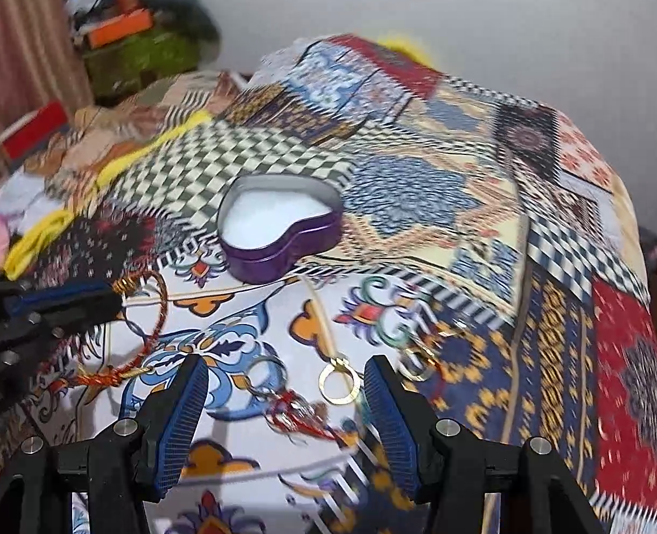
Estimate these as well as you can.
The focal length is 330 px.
The camera is separated from the surface at column 491, row 99 by 62.3 cm.
Seen from the camera, the surface at column 265, row 145 lies at a depth of 36.1 cm.
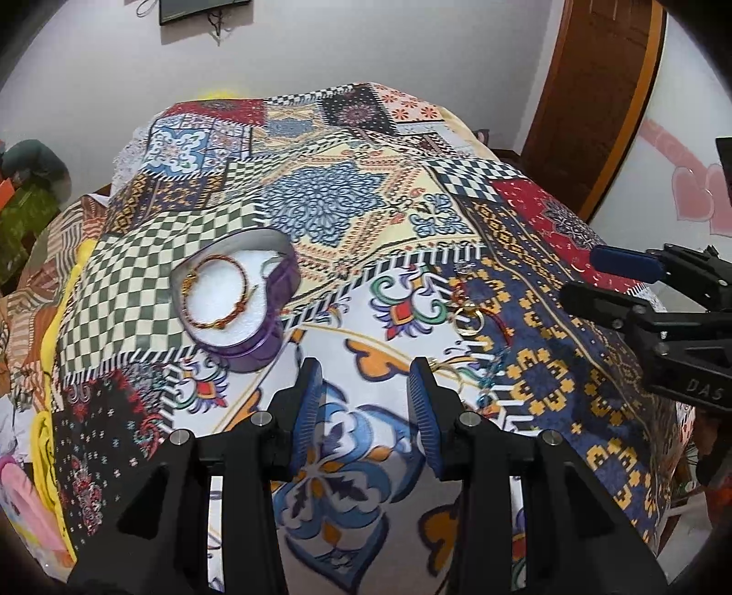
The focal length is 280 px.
The camera is separated from the surface at column 578, row 366 by 12.7 cm.
Seen from the camera, the surface at column 137, row 368 lies at a depth of 15.1 cm.
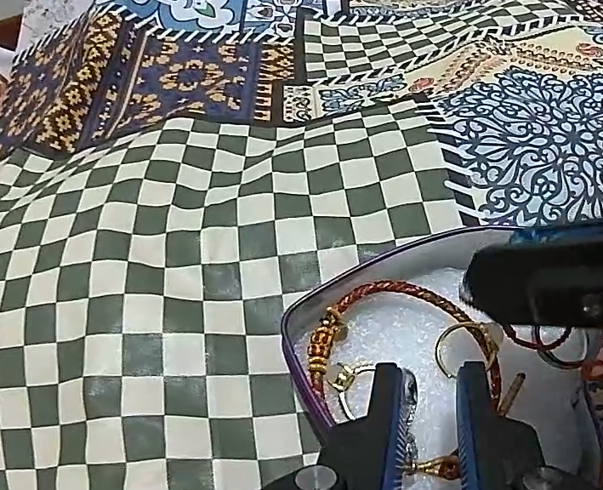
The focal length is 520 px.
The camera is separated from the surface at column 269, row 85 by 31.2 cm.
Seen from the camera, the surface at column 259, row 270 lies at a depth of 19.4 cm.
